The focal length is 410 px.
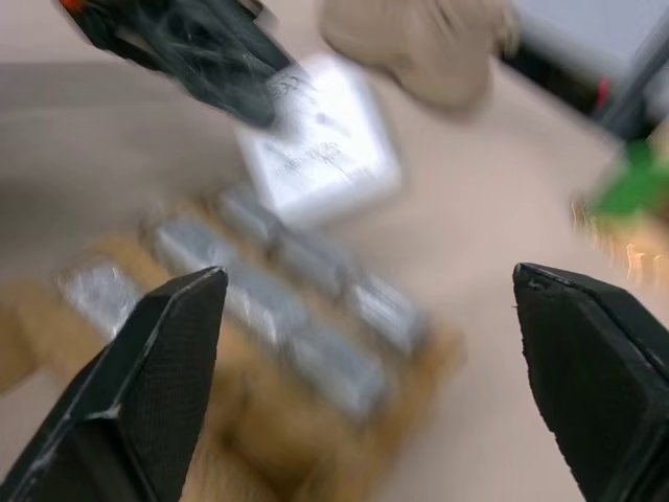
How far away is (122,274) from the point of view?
0.190 meters

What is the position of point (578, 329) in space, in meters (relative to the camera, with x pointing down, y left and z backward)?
(0.014, -0.044, -0.072)

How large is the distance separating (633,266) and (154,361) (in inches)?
16.55

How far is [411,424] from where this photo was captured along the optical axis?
0.190 meters

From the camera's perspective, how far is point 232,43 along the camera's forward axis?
0.135 metres

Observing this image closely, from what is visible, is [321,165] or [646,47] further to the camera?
[646,47]

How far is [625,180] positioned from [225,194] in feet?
1.102

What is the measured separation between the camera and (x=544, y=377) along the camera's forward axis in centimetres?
8.4

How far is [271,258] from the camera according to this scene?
0.229 meters

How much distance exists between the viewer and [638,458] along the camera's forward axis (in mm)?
58

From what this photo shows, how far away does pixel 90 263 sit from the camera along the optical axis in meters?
0.190

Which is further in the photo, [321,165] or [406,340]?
[406,340]

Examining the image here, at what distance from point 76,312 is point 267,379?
8.9cm

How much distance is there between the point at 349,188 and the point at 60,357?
0.145 m

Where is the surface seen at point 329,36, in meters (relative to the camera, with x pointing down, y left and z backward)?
(-0.270, -0.001, -0.523)

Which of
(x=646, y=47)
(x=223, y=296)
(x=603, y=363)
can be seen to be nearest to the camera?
(x=603, y=363)

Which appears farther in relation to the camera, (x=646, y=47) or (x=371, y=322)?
(x=646, y=47)

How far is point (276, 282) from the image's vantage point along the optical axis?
0.668 feet

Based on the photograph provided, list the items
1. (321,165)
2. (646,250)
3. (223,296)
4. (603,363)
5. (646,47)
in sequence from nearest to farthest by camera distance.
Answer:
(603,363) < (223,296) < (321,165) < (646,250) < (646,47)

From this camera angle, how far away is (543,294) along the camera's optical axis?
8.6cm

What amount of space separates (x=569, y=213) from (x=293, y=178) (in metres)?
0.336

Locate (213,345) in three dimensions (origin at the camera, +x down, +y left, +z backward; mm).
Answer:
(22, 26, -92)
